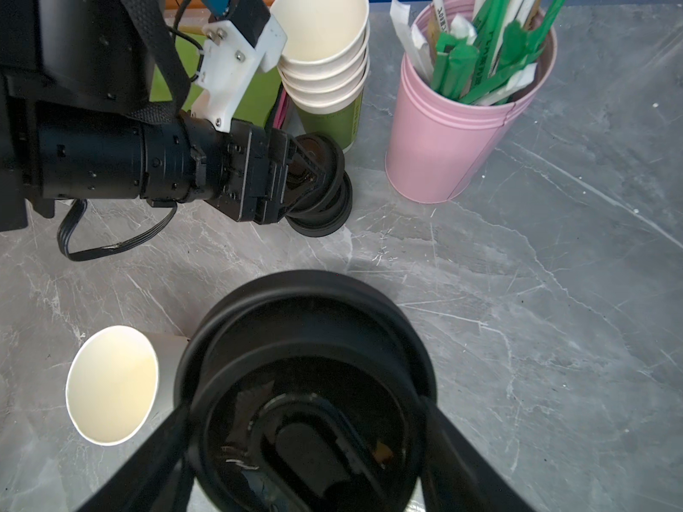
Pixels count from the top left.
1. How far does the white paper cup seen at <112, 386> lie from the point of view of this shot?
It's roughly 260 millimeters from the lens.
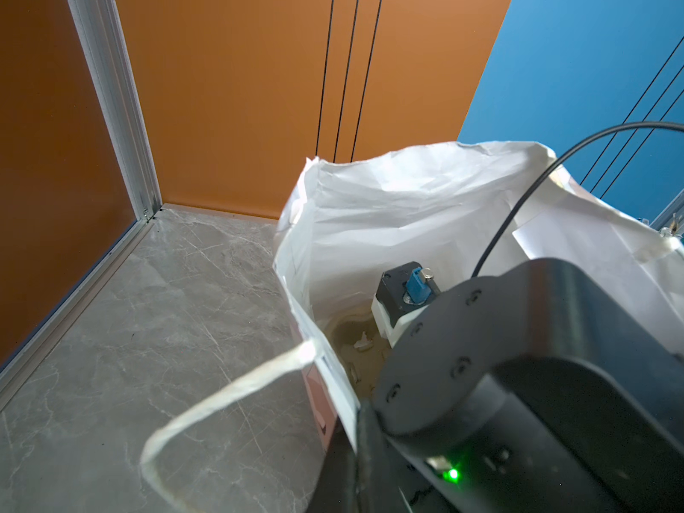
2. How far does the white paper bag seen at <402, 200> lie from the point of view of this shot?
It's roughly 177 millimeters from the lens.
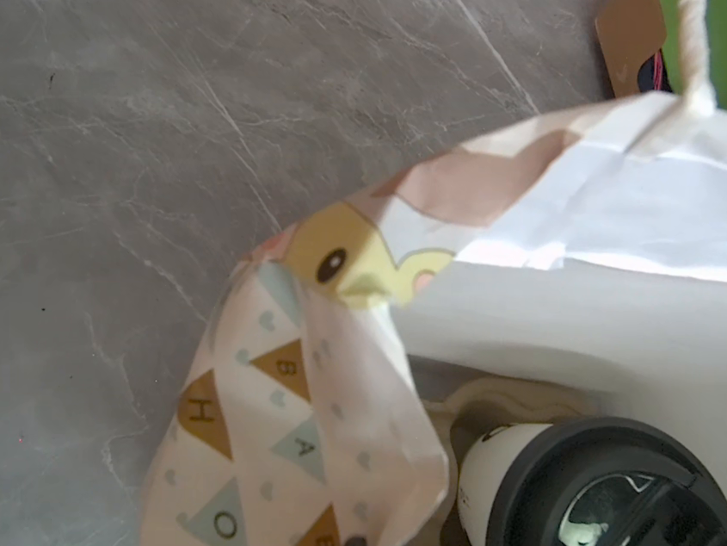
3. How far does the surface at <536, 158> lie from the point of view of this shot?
It's roughly 84 millimeters from the lens.
